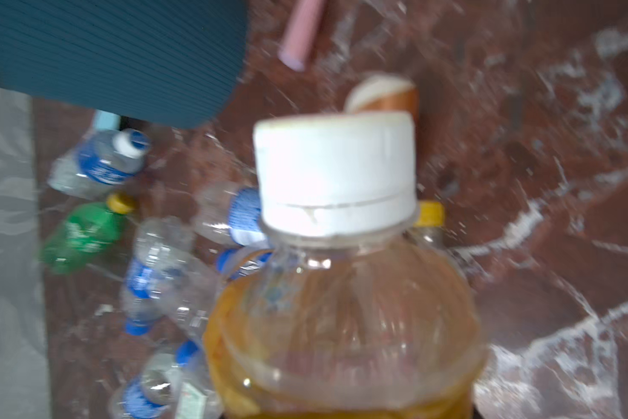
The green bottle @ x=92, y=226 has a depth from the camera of 41.8cm.
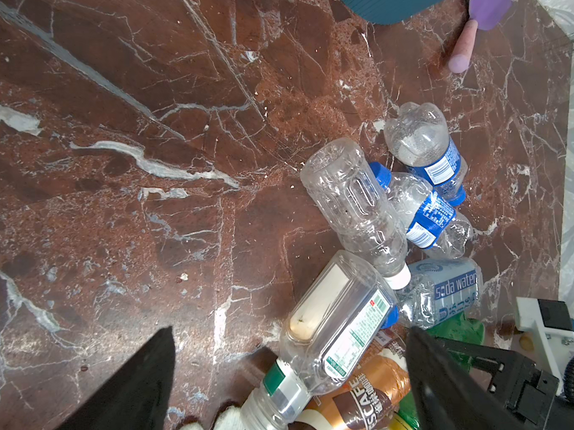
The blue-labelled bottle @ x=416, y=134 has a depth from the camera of 29.6cm.
